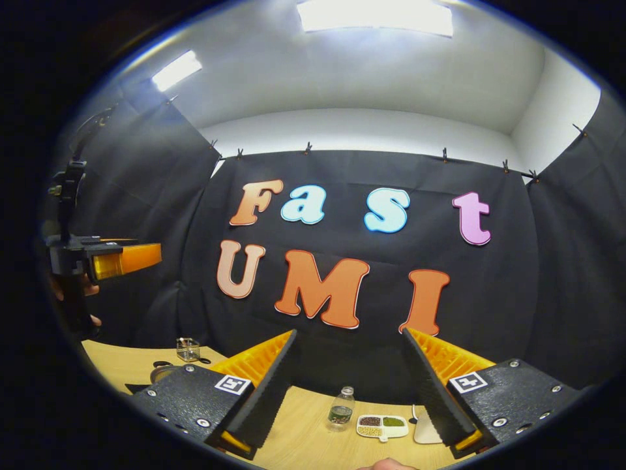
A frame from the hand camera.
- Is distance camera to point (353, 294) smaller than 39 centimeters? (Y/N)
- N
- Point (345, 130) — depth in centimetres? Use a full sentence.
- Measured from the camera, point (345, 130) is 244.7 centimeters away.
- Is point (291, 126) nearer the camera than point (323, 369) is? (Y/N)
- N
